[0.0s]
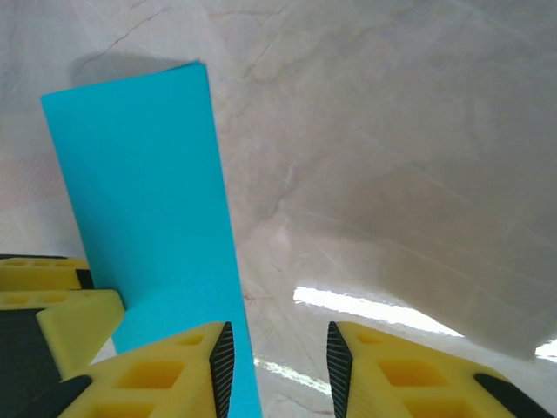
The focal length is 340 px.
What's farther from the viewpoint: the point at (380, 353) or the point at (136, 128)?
point at (136, 128)
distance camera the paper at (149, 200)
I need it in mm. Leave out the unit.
150
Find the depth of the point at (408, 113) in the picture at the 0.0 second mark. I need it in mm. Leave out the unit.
84
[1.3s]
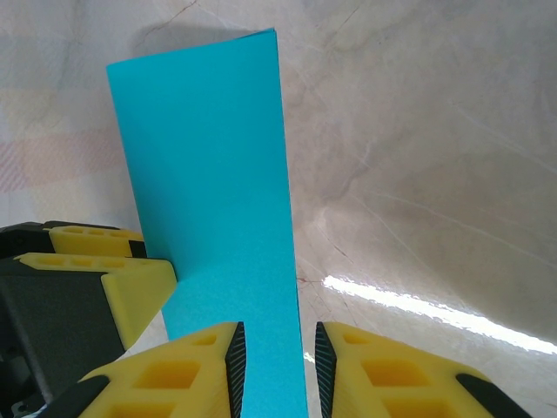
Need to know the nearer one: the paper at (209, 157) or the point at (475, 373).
point at (475, 373)
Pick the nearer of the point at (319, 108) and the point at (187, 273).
point at (319, 108)
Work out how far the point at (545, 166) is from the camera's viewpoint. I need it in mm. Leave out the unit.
75
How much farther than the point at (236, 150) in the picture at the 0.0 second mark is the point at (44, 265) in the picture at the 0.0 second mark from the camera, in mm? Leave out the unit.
68
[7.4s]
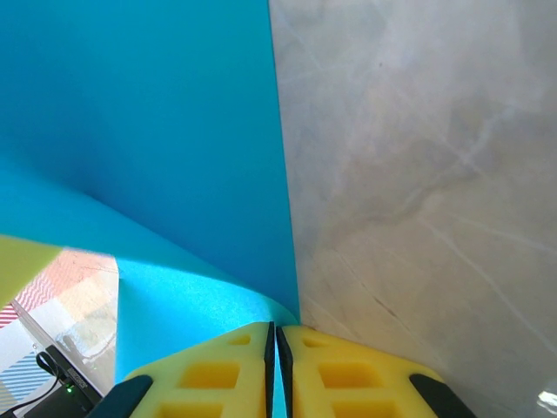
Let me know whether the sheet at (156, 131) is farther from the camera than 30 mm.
yep
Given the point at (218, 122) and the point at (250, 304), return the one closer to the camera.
point at (218, 122)
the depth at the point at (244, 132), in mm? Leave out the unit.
65
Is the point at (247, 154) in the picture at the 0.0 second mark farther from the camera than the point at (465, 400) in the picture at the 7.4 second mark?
yep
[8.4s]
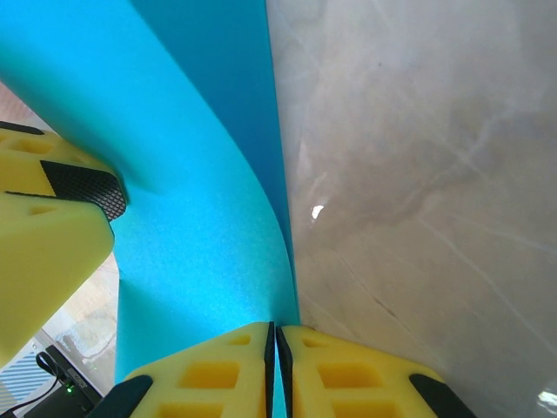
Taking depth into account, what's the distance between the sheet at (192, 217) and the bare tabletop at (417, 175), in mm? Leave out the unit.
59
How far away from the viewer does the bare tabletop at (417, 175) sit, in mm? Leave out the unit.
50
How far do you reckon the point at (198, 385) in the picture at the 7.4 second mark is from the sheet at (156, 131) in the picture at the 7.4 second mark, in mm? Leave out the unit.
57
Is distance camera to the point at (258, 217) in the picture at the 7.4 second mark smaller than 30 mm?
nope
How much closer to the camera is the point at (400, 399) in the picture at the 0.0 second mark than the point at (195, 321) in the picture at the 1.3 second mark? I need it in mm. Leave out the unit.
125
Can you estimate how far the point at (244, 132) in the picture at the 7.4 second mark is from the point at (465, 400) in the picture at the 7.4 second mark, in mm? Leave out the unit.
65
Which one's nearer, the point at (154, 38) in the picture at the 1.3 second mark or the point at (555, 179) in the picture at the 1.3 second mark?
point at (555, 179) in the picture at the 1.3 second mark
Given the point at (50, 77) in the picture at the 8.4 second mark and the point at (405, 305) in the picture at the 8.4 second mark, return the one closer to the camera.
point at (405, 305) in the picture at the 8.4 second mark
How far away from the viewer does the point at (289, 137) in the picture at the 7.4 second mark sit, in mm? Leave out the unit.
61
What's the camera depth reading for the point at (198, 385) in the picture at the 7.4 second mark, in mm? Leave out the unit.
69
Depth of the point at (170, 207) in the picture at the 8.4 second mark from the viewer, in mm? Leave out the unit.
96
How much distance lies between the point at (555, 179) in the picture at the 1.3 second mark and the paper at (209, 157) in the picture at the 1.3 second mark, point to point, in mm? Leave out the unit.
113
